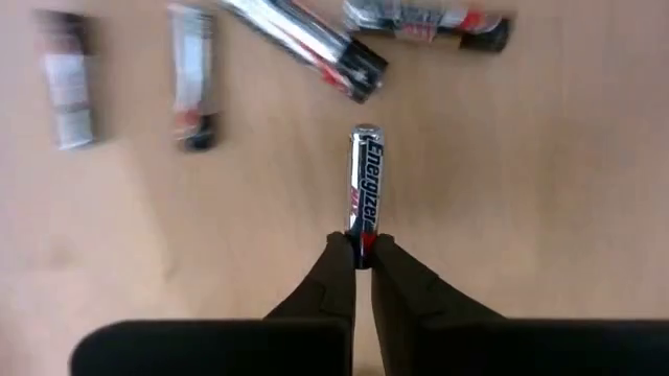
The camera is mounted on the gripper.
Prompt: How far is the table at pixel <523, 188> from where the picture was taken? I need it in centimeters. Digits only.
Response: 10.9

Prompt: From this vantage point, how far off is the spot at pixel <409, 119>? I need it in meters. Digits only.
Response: 0.108

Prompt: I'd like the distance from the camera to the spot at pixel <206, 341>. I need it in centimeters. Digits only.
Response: 3.5

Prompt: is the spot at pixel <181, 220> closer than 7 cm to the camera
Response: no

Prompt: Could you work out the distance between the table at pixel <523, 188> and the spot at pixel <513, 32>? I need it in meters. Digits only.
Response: 0.047

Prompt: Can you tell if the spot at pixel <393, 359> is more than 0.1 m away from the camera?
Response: no

